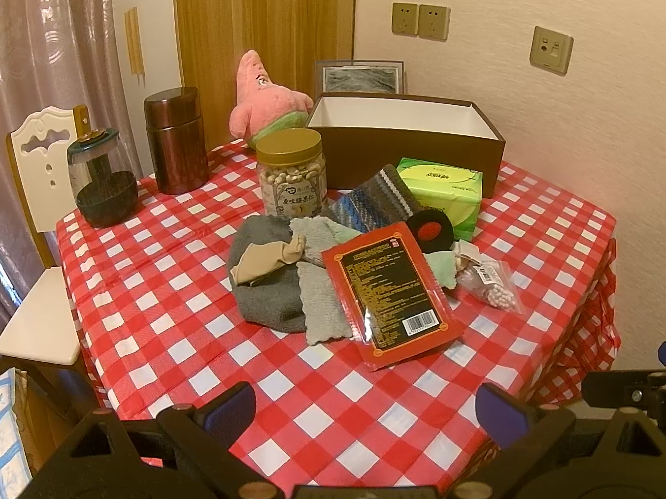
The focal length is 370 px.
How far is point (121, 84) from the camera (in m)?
1.032
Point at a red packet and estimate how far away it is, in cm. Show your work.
Location: (395, 306)
Edges: (344, 312), (434, 276)
Size in the image = sqrt((434 - 344)^2 + (312 - 276)^2) = 97 px
True size: about 10.9 cm
Distance from the camera = focal length * true size / size in the image = 370 * 10.9 / 97 = 41.6 cm
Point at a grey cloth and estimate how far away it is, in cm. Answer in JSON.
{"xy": [272, 302], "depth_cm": 40.3}
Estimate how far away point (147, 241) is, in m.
0.515
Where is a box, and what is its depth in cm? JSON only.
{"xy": [368, 133], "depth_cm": 55.6}
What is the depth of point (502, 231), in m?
0.565
